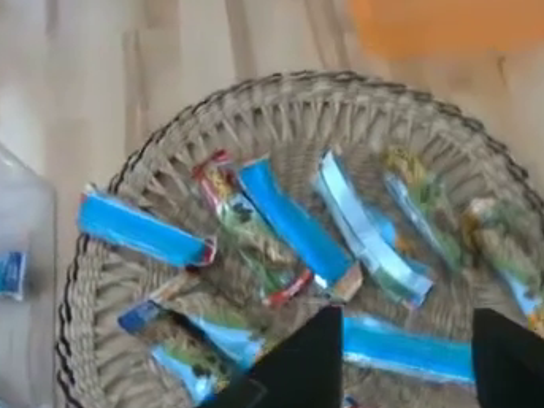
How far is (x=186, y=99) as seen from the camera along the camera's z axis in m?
0.470

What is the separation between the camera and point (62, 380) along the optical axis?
39.6cm

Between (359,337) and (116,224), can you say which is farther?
(116,224)

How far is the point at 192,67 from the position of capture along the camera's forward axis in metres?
0.481

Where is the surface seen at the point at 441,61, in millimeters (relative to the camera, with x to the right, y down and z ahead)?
(143, -121, 423)

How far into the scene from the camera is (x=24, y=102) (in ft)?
1.678

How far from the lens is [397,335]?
1.072 ft

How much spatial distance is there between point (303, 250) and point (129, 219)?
13.7 centimetres

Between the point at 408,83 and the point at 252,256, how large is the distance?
0.635 ft

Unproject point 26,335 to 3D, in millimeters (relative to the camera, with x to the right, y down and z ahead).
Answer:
(-184, 101, 420)

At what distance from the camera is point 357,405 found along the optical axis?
13.13 inches

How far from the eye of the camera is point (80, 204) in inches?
17.90

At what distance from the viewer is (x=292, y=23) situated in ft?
1.555

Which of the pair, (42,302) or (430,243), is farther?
(42,302)

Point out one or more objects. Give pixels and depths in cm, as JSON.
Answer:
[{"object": "blue bar", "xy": [408, 351], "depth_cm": 31.7}]

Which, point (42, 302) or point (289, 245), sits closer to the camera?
point (289, 245)

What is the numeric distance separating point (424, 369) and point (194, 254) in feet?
0.588

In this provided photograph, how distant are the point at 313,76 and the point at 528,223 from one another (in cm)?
21.4
